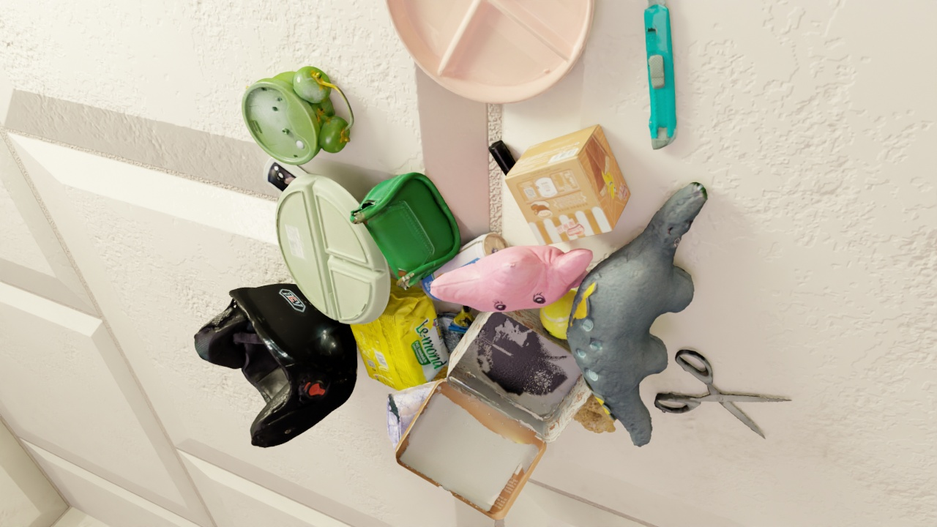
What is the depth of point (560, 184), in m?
0.702
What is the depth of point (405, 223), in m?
0.826
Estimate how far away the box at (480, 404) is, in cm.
91.6
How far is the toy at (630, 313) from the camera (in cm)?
79.0
